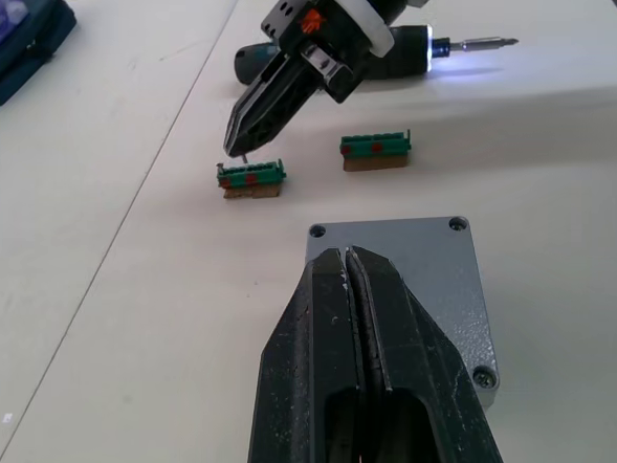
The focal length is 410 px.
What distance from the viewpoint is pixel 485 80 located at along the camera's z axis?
0.33m

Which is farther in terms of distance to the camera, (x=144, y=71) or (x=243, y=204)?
(x=144, y=71)

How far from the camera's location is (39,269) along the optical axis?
30.3cm

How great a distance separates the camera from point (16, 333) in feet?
0.89

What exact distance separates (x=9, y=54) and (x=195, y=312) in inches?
16.67

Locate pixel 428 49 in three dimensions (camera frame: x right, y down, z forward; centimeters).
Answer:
(9.9, -14.9, 33.4)

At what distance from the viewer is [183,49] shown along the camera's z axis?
46.8cm

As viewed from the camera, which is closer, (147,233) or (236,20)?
(147,233)

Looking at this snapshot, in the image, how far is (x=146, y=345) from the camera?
24.5 centimetres

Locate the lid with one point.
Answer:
(428, 272)

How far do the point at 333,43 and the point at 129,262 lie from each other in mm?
198

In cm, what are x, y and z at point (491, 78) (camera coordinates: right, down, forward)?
(15.0, -12.6, 33.3)

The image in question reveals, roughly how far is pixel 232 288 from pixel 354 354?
202 millimetres

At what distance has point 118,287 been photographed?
0.28m

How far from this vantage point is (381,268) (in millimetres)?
78

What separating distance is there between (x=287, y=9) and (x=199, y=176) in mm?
150

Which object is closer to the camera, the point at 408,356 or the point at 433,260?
the point at 408,356

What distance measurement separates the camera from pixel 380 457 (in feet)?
0.21
